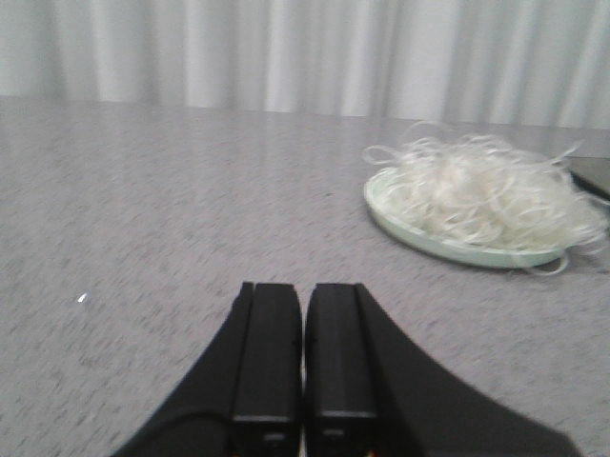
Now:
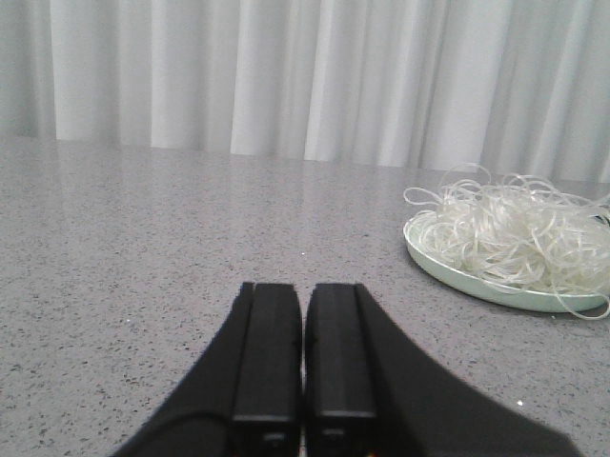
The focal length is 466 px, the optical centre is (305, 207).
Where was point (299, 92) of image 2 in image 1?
[258, 40]
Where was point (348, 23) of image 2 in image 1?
out of view
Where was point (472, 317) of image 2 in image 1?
[432, 277]
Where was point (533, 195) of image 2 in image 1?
[491, 155]
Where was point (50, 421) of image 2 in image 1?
[3, 413]
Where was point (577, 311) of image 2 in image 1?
[532, 267]
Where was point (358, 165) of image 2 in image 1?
[321, 117]
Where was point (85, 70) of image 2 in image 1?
[21, 17]
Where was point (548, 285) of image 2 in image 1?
[505, 242]
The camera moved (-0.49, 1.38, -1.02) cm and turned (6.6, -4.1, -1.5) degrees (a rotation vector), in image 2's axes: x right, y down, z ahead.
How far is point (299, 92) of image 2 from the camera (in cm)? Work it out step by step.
In image 1: (258, 40)
Lens distortion: small
Without the rotation = (258, 40) rotated by (-6.6, 4.1, 1.5) degrees = (296, 98)
Parallax in y = 98 − 92 = 6 px, too small to triangulate
Depth by eye ≈ 78.5 cm
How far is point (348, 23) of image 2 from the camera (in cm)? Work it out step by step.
In image 1: out of view, so can't triangulate
Depth by eye ≈ 74.2 cm
